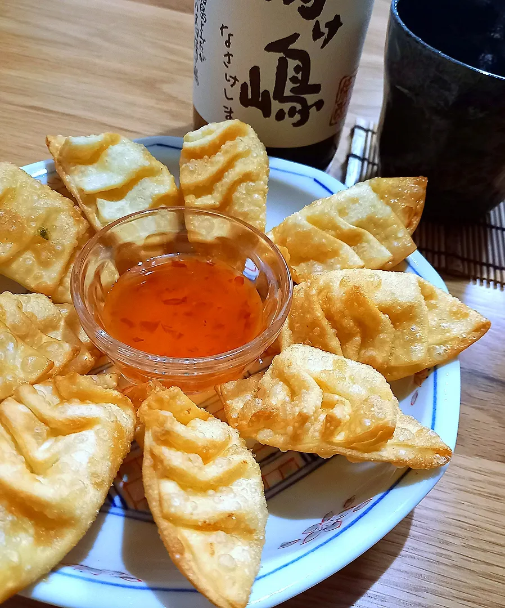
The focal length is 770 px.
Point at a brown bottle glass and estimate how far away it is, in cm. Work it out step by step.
Position in the image: (294, 155)
Edges: (193, 123), (332, 157)
Size in pixels = sqrt((332 - 193)^2 + (157 - 123)^2) = 143 px
Actual size: about 6.9 cm
Depth = focal length * actual size / size in pixels = 770 * 6.9 / 143 = 37.2 cm
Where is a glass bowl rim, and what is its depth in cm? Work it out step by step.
Position in the image: (176, 362)
Edges: (72, 302), (289, 307)
Size in pixels = sqrt((289 - 72)^2 + (307 - 302)^2) = 217 px
Actual size: about 8.1 cm
Depth = focal length * actual size / size in pixels = 770 * 8.1 / 217 = 28.7 cm
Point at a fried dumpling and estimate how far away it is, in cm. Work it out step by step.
Position in the image: (330, 411)
Edges: (220, 386), (450, 450)
Size in pixels = sqrt((450 - 220)^2 + (450 - 386)^2) = 239 px
Actual size: about 8.1 cm
Depth = focal length * actual size / size in pixels = 770 * 8.1 / 239 = 26.1 cm
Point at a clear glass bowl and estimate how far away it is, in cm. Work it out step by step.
Position in the image: (180, 241)
Edges: (71, 280), (292, 294)
Size in pixels = sqrt((292 - 71)^2 + (294 - 280)^2) = 221 px
Actual size: about 9.0 cm
Depth = focal length * actual size / size in pixels = 770 * 9.0 / 221 = 31.4 cm
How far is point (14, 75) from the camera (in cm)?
43.6
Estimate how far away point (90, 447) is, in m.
0.25
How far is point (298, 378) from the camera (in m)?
0.27
